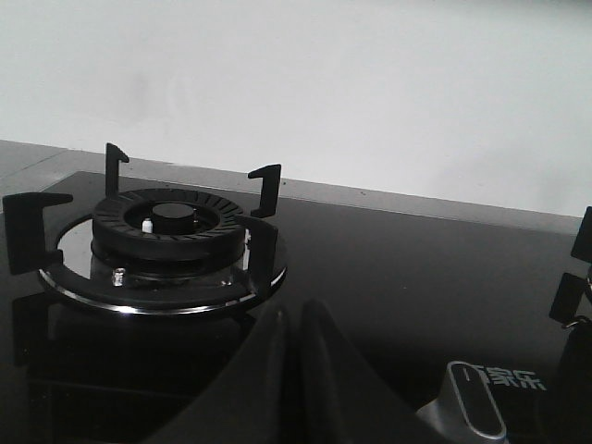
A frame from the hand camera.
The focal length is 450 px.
Q1. Which is at less depth: point [518, 192] or point [95, 268]?
A1. Point [95, 268]

Q2. How much distance lies between point [98, 124] and point [30, 37], point to point?
A2. 126 mm

Q3. Find the distance between point [543, 36] and the camera.
A3. 550 mm

Q4. how far away is point [269, 158] from the camera in this shot
A4. 604 mm

Q5. Need depth of point [429, 169] from the camera.
A5. 606 mm

Q6. Tell me how far into the scene point [30, 37] sits, measured from the camera.
A6. 562 mm

